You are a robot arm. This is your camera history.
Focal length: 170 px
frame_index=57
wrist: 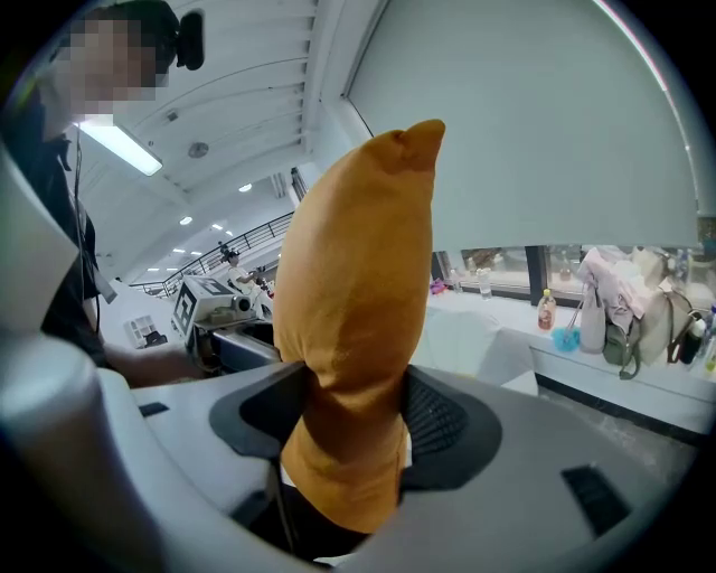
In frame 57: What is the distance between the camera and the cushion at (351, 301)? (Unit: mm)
75
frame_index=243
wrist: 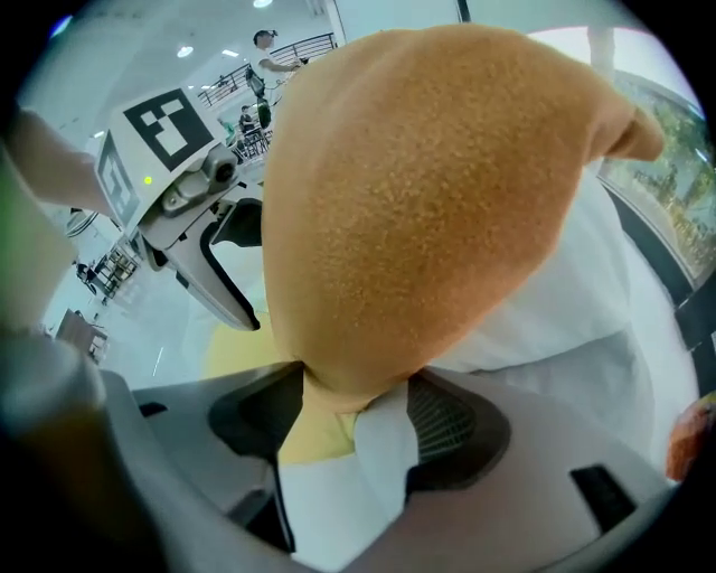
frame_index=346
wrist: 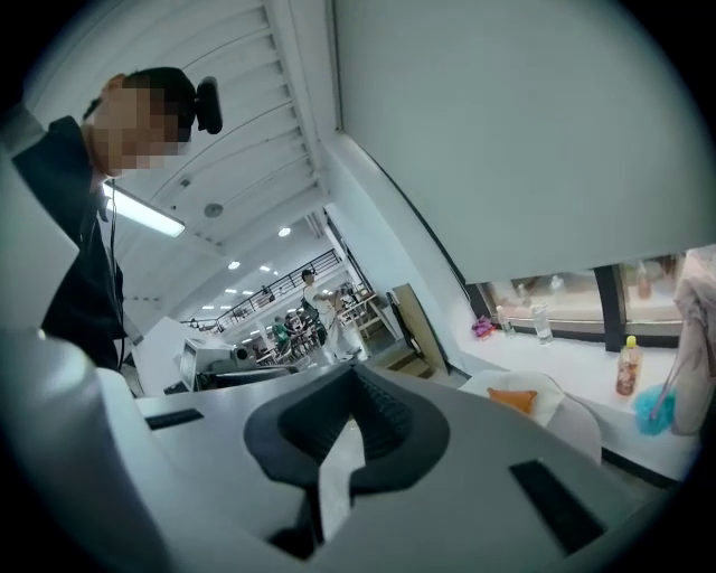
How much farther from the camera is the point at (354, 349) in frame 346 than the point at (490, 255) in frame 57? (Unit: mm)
1826
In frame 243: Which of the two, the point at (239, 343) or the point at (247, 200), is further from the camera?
point at (239, 343)
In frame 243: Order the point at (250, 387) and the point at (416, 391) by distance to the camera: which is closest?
point at (250, 387)
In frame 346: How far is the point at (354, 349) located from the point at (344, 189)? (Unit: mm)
2652
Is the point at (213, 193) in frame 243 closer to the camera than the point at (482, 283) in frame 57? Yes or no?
Yes.
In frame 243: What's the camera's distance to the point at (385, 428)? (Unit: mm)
178
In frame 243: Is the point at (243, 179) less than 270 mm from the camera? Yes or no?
Yes.
